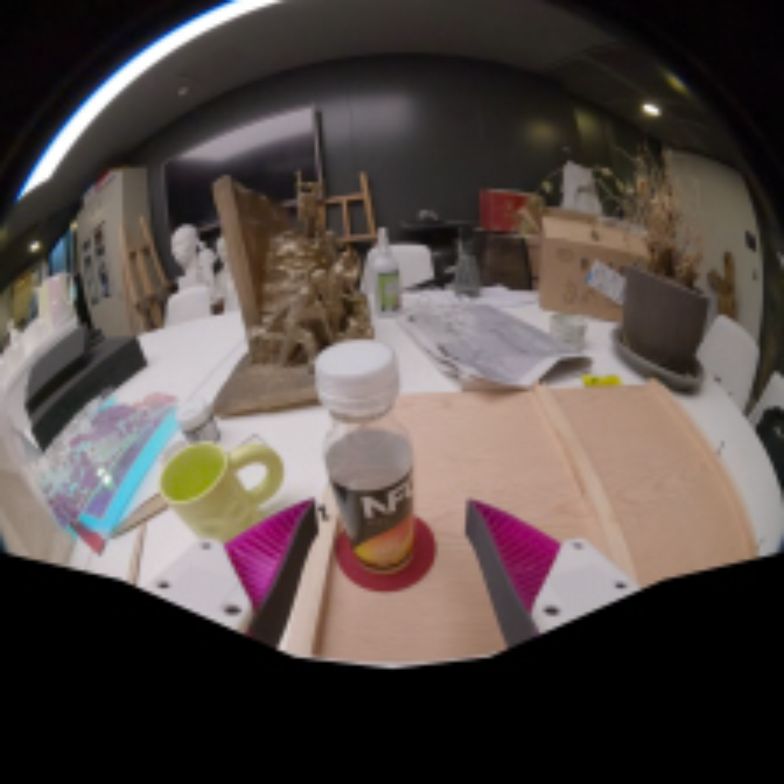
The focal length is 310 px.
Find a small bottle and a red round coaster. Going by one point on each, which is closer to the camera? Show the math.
Small bottle: pixel (369, 456), depth ≈ 14.9 cm
Red round coaster: pixel (421, 558), depth ≈ 23.9 cm
Compare the depths: 14.9 < 23.9
Closer to the camera: small bottle
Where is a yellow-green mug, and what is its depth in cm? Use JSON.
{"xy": [187, 474], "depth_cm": 24.7}
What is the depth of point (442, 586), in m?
0.215
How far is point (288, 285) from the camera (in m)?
0.525
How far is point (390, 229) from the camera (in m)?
2.134
